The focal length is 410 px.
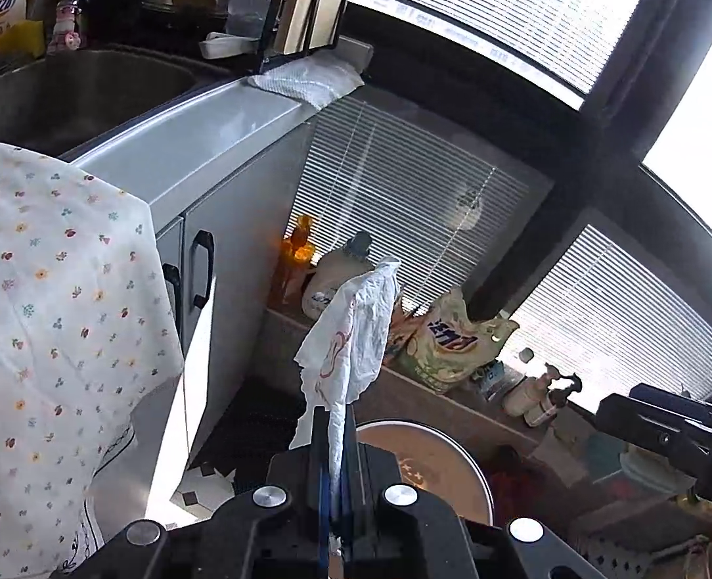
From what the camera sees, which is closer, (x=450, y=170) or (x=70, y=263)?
(x=70, y=263)

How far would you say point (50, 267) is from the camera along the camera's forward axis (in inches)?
7.49

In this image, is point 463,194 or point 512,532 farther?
point 463,194

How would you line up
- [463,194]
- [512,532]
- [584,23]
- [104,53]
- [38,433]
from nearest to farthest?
[512,532] < [38,433] < [104,53] < [584,23] < [463,194]

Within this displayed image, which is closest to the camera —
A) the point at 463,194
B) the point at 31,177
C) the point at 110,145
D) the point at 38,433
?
the point at 38,433

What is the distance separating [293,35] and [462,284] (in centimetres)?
63.2

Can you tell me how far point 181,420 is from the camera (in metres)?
0.64

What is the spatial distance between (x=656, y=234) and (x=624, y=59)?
13.42 inches

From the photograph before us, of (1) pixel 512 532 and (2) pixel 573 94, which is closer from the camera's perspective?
(1) pixel 512 532

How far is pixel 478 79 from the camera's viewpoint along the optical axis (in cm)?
61.4

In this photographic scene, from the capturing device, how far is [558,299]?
32.36 inches

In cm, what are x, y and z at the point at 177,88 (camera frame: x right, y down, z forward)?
(-23.6, -27.8, 46.2)

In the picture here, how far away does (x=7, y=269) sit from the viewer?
0.572ft

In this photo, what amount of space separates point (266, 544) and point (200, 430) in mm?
857

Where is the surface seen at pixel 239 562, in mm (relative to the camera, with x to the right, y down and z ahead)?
(-19, 46, 54)

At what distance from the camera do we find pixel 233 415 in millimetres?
1069

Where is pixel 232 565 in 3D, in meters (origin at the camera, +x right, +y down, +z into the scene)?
(-0.020, 0.046, 0.053)

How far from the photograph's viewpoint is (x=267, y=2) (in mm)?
418

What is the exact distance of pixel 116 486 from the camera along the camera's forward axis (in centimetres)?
43.6

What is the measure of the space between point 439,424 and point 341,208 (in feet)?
1.98

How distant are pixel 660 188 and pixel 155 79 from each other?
859 mm

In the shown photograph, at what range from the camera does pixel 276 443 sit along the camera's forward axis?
107.1 centimetres

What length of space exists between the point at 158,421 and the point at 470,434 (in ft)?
2.58
